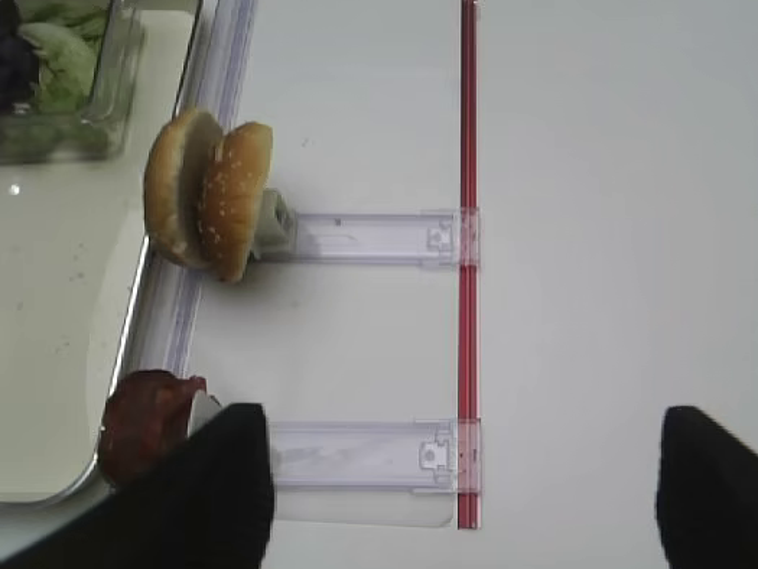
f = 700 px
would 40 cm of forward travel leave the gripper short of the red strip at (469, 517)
No.

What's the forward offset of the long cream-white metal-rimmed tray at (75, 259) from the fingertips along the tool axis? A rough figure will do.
30 cm.

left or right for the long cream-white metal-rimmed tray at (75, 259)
Left.

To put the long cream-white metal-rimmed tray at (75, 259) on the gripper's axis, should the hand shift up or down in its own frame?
Down.

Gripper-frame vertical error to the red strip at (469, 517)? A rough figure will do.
18 cm down.

